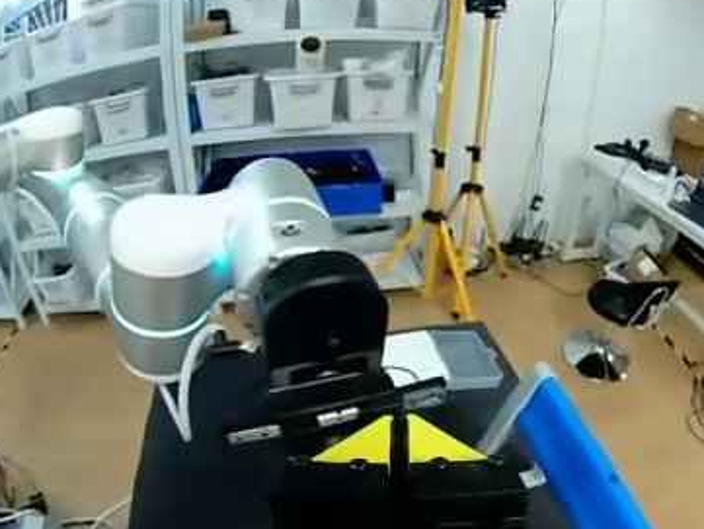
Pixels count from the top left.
- Is point (486, 47) in excess of 390 cm from the lens?
- Nope.
- Is point (586, 84) in excess of 320 cm from the lens?
- Nope.
- Is point (515, 438) in excess of 100 cm from the lens?
- Nope.
- Is point (114, 317) in excess of 20 cm from the lens?
- Yep.
